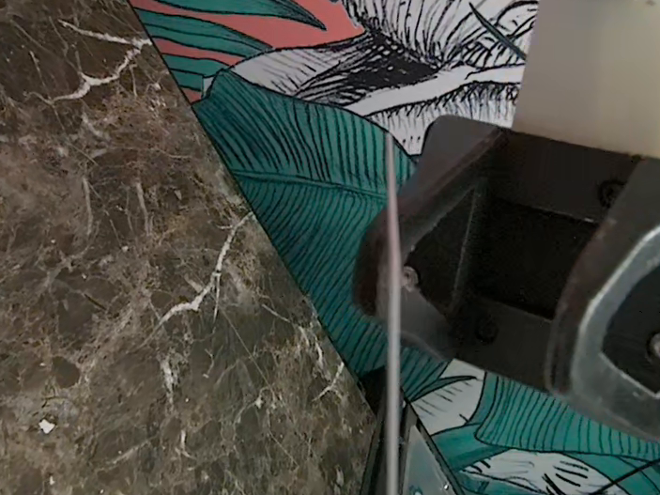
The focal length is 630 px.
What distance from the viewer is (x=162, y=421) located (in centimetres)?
40.2

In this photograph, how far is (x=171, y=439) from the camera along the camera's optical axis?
40.2cm

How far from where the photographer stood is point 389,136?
655 mm

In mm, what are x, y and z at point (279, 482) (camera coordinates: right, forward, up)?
(-34, 476, -154)

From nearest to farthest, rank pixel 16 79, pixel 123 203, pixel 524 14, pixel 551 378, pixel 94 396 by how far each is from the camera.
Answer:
pixel 551 378 → pixel 94 396 → pixel 16 79 → pixel 123 203 → pixel 524 14

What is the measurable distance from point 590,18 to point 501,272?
0.074 m

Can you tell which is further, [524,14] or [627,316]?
[524,14]

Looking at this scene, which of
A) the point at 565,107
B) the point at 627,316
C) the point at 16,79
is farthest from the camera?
the point at 16,79

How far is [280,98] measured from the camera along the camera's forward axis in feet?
2.187

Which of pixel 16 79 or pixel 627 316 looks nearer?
pixel 627 316

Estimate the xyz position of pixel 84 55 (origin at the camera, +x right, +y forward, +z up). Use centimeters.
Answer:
(-18.3, 48.7, 13.8)

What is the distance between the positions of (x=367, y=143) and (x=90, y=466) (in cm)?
41.2

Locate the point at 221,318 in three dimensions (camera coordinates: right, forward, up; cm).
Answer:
(-8.1, 50.1, -4.8)

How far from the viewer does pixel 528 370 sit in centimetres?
18.3

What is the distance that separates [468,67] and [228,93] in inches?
10.00

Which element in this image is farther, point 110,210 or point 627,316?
point 110,210

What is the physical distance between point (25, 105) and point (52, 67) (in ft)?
0.170

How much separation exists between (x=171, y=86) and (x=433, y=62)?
25.4 centimetres

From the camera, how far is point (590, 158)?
6.66 inches

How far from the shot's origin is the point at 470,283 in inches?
7.47

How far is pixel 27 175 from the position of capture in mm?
388

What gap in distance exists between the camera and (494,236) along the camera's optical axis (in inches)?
7.53

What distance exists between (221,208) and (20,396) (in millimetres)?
271
